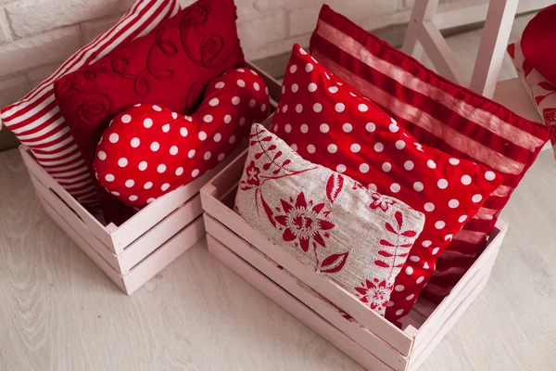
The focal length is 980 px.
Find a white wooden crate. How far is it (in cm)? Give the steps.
Location: (140, 230)
Opposite edges: (71, 237), (275, 106)
Apparent span = sqrt((275 - 71)**2 + (237 - 106)**2) = 242 px
Actual span ~ 40.2 cm
Depth = focal length * actual span / apparent span = 980 * 40.2 / 242 = 162.8 cm
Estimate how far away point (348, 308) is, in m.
1.476
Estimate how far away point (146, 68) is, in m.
1.540
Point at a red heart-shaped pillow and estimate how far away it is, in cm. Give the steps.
Location: (177, 139)
Opposite edges: (99, 180), (266, 89)
Apparent span = sqrt((266 - 99)**2 + (180 - 89)**2) = 190 px
Actual span ~ 29.8 cm
Depth = focal length * actual span / apparent span = 980 * 29.8 / 190 = 153.7 cm
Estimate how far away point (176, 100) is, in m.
1.570
